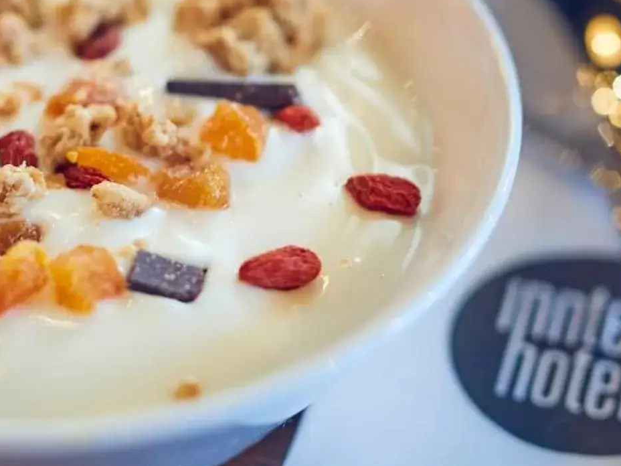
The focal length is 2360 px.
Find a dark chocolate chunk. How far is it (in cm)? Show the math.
Location: (239, 92)
Endpoints: (165, 86), (302, 102)
Span in the image = sqrt((302 - 165)^2 + (102 - 86)^2) = 138 px
Real span ≈ 2.0 cm
Distance = focal length * real span / span in the image = 2360 * 2.0 / 138 = 34.2 cm
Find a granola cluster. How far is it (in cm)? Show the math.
Location: (252, 17)
Endpoints: (182, 0), (322, 33)
Span in the image = sqrt((322 - 182)^2 + (33 - 0)^2) = 144 px
Real span ≈ 2.1 cm
Distance = focal length * real span / span in the image = 2360 * 2.1 / 144 = 34.4 cm
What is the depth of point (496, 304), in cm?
34.6
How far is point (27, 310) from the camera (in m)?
0.303
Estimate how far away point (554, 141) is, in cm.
37.3
